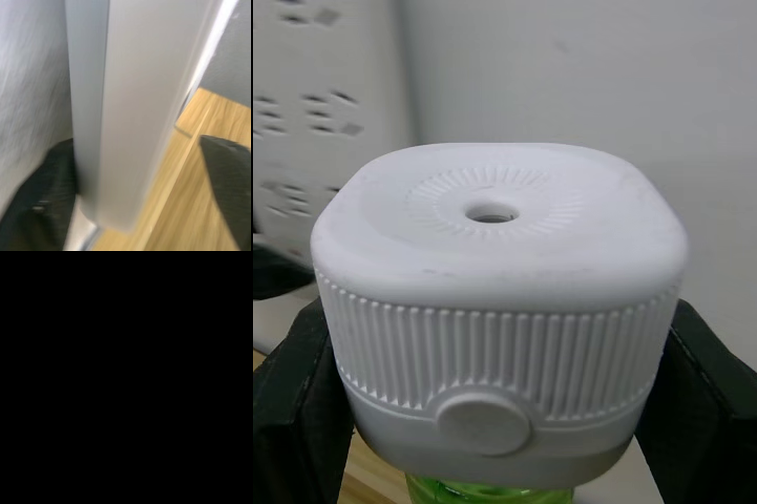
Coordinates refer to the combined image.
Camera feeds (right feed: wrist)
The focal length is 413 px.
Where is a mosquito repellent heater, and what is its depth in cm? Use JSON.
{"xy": [500, 304], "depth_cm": 5.4}
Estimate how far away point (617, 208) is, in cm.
6.7
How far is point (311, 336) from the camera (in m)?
0.071
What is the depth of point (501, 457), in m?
0.064
